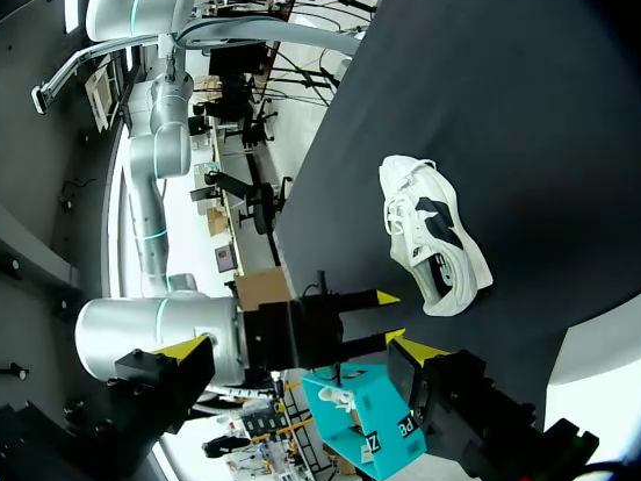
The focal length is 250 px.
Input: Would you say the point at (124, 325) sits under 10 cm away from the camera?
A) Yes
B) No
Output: B
